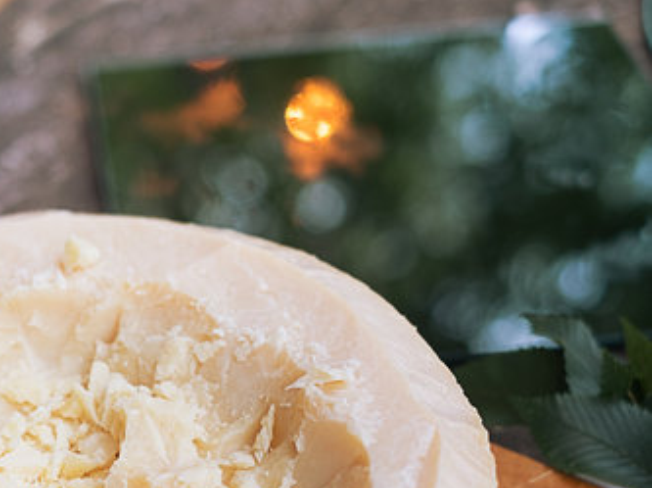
object width the green leaf located at column 510, row 381 = 1.4 inches
lens-to-green leaf located at column 510, row 381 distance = 34.5 inches
